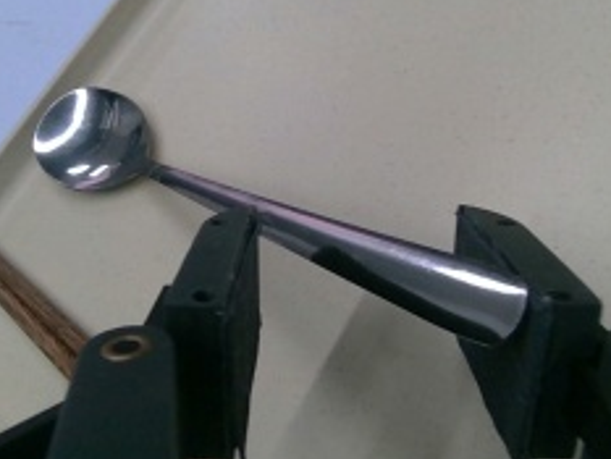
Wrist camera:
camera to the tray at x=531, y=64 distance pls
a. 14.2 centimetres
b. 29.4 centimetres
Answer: a
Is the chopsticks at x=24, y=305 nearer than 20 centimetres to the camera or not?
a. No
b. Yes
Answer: b
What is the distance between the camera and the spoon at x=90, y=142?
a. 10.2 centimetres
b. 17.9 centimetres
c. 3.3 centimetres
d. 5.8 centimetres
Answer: b
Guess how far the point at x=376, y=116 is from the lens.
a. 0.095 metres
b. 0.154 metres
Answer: b
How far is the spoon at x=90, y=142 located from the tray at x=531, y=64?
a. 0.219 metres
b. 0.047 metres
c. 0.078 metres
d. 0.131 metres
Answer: d
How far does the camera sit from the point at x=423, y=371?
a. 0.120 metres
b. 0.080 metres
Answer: a
